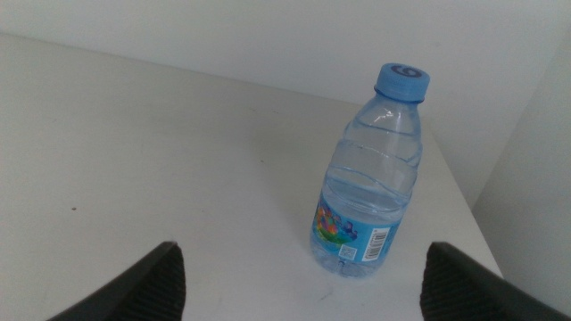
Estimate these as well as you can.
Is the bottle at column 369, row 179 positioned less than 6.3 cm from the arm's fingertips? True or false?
false
